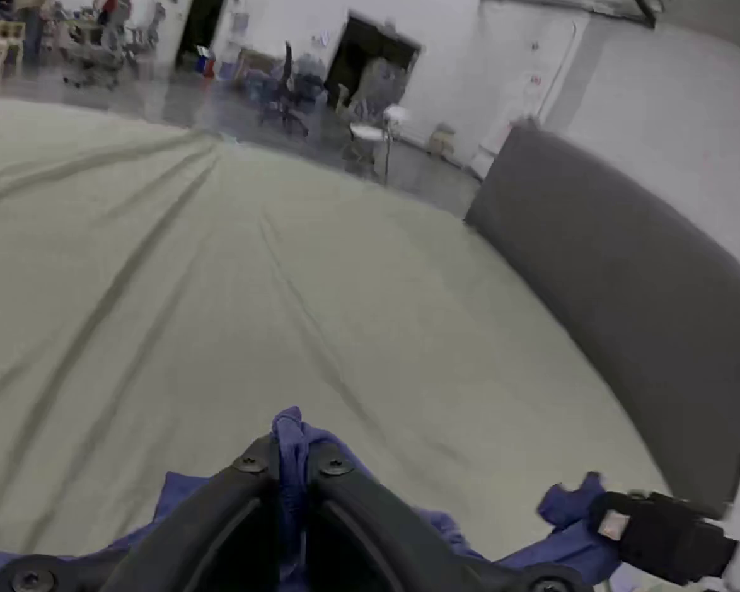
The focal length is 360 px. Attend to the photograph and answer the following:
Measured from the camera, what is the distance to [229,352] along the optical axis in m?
0.416

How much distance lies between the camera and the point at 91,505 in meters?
0.205

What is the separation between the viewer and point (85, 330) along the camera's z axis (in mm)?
323

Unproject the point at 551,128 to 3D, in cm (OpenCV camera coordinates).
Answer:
(397.6, -339.3, 652.9)

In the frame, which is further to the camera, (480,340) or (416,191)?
(416,191)

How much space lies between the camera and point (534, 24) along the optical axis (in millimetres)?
6086

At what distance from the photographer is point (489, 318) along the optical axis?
0.858m

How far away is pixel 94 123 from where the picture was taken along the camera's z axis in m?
0.751

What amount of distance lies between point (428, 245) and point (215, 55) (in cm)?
621.3

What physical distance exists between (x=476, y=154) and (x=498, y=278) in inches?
296.25

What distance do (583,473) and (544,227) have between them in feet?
2.884

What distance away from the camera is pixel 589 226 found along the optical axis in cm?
103.5

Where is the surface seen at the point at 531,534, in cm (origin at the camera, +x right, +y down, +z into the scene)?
(23.9, 32.6, 40.4)

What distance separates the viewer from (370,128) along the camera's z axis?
3438mm

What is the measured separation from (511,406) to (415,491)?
0.302 m

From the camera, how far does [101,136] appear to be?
2.284 feet

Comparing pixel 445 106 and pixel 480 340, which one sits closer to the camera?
pixel 480 340

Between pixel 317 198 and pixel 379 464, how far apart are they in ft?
2.455

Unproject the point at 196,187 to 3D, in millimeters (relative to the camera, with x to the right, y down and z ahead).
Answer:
(-376, -241, 699)

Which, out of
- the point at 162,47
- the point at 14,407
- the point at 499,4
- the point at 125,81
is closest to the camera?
the point at 14,407

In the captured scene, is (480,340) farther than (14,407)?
Yes

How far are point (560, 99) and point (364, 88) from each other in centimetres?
517.1

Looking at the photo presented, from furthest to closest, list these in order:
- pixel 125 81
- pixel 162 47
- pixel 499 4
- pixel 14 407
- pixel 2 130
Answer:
pixel 499 4, pixel 162 47, pixel 125 81, pixel 2 130, pixel 14 407
